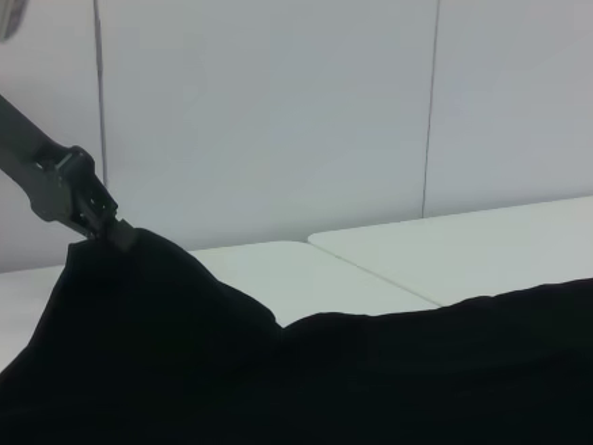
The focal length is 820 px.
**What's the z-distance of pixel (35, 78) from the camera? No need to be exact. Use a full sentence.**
From the viewpoint of this photo, pixel (35, 78) is 747 millimetres away.

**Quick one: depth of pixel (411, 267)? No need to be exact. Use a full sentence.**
The z-distance from the camera to pixel (411, 267) is 797 millimetres.

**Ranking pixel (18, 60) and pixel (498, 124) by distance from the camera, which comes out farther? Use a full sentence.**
As for pixel (18, 60) and pixel (498, 124), the farther away is pixel (498, 124).

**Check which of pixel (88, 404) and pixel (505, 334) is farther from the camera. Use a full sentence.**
Of pixel (88, 404) and pixel (505, 334), the camera is farther from pixel (505, 334).

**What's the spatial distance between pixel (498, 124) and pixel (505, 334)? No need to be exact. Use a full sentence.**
distance from pixel (498, 124) to pixel (505, 334) is roughly 450 millimetres

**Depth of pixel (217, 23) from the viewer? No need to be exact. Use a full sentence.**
Looking through the camera, pixel (217, 23) is about 816 millimetres away.

